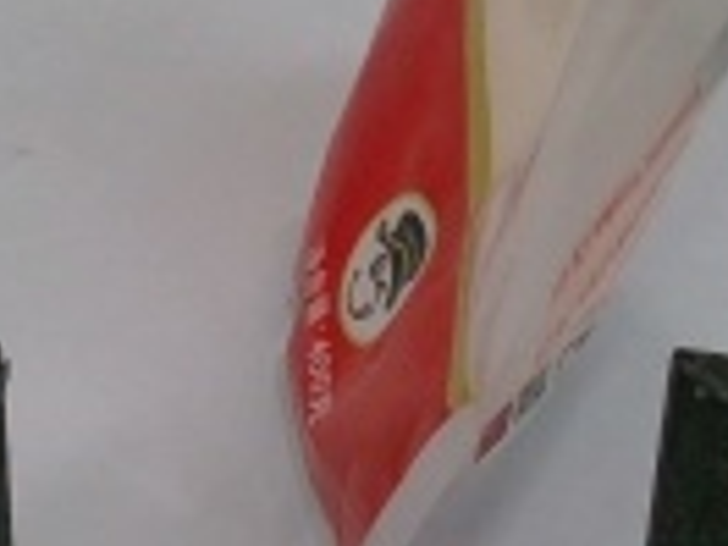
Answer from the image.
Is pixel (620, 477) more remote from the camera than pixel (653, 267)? Nope.
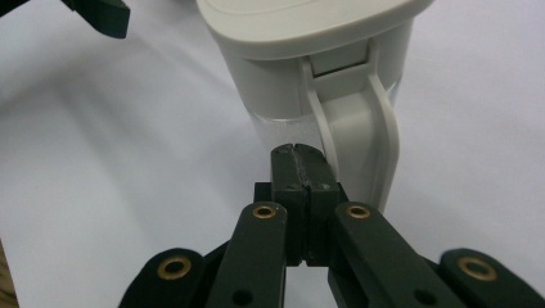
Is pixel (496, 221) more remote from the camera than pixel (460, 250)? Yep.
